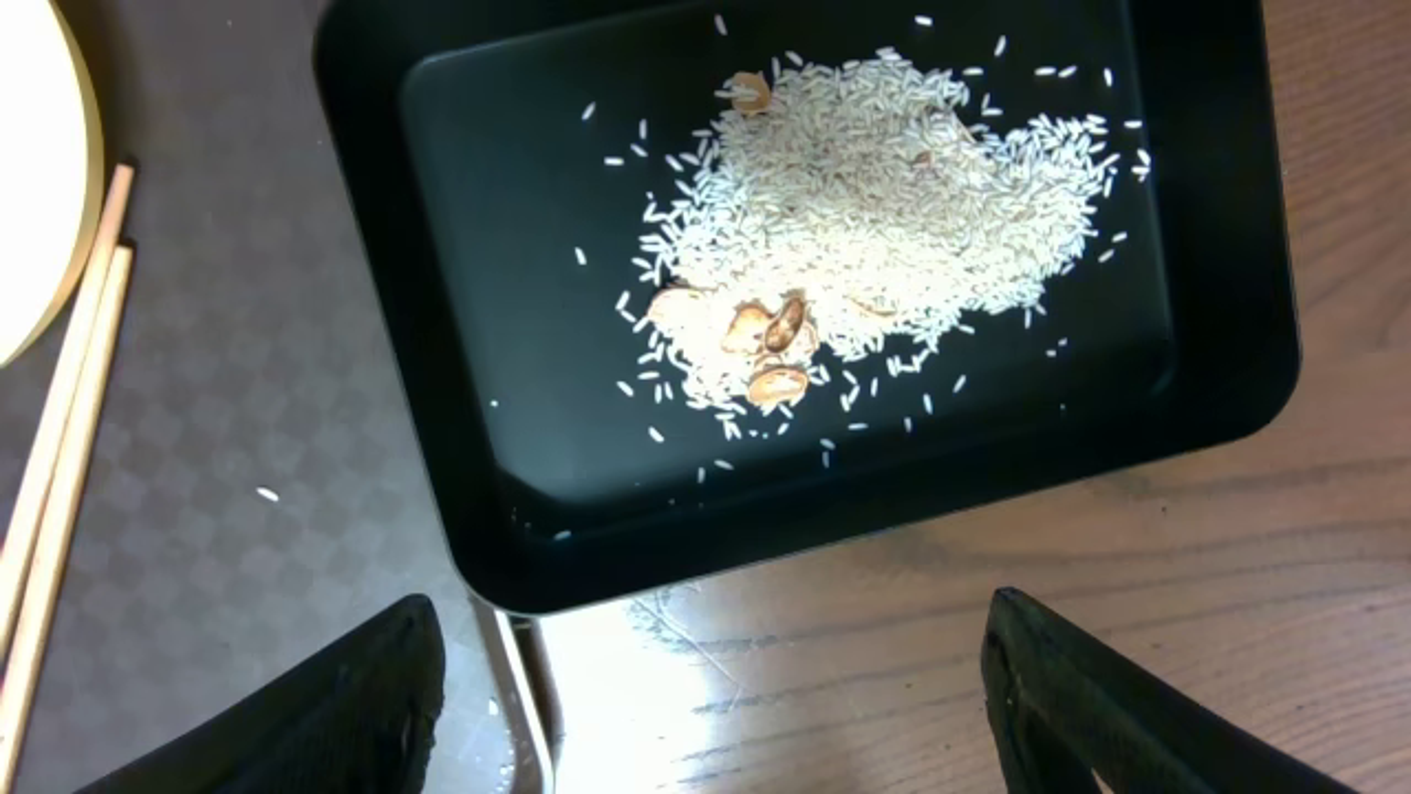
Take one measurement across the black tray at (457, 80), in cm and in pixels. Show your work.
Actual size ≈ 28.0 cm
Edge pixels: (385, 312), (1281, 213)
Size in pixels = √((1281 − 385)² + (312 − 213)²) = 901 px
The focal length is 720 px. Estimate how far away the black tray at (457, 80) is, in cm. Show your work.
Depth = focal length × actual size ÷ size in pixels = 720 × 28.0 ÷ 901 = 22.4 cm
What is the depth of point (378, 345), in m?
0.24
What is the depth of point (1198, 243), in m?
0.25
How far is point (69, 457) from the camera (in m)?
0.23
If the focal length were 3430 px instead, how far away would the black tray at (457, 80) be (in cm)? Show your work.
Depth = focal length × actual size ÷ size in pixels = 3430 × 28.0 ÷ 901 = 106.6 cm
